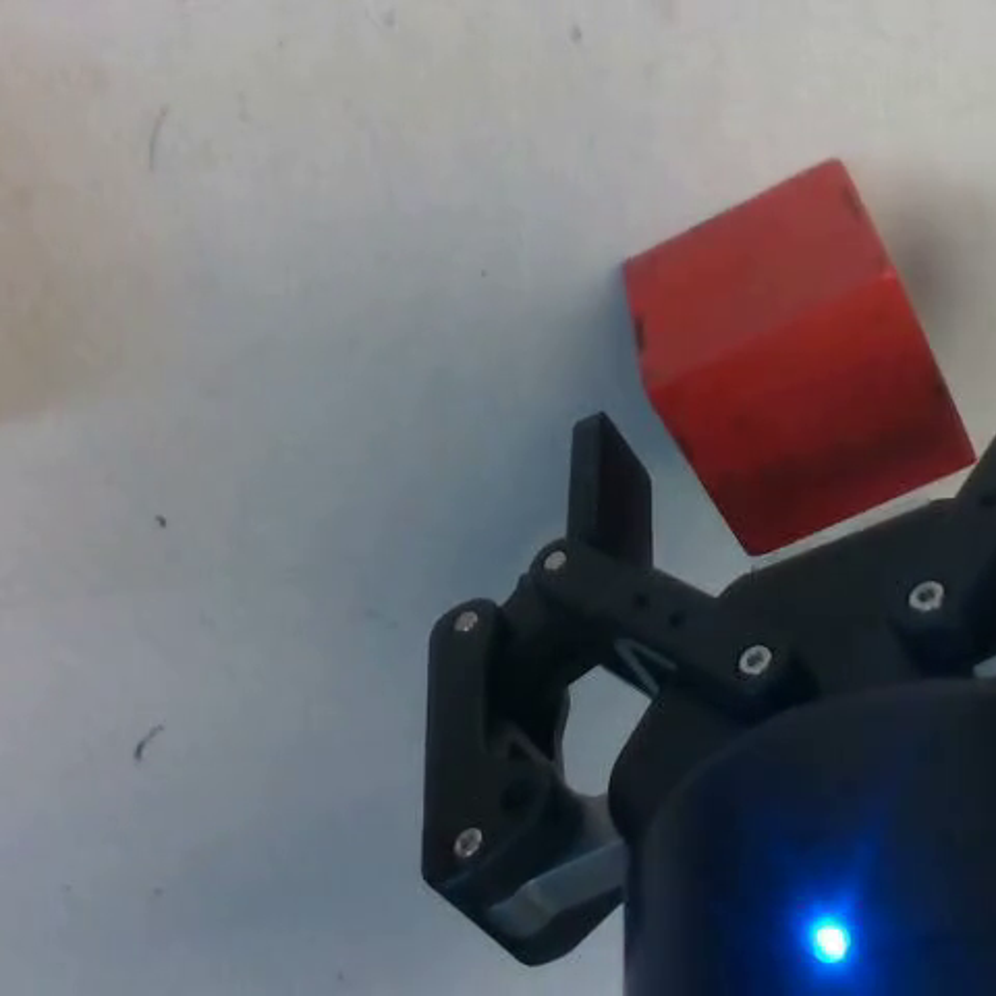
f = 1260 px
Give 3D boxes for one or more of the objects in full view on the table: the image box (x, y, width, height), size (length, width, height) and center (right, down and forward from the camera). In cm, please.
red cube: [625, 160, 348, 394], [4.8, 4.6, 5.3], [5.8, -3.0, 24.8] cm

